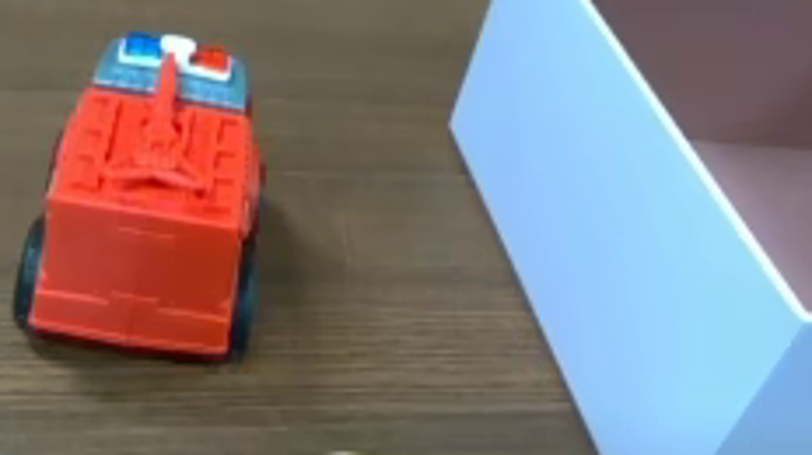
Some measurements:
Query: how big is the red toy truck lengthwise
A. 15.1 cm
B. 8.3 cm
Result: B
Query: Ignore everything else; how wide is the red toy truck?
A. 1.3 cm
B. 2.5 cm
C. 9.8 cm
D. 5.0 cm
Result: D
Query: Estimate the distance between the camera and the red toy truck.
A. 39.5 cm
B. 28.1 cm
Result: B
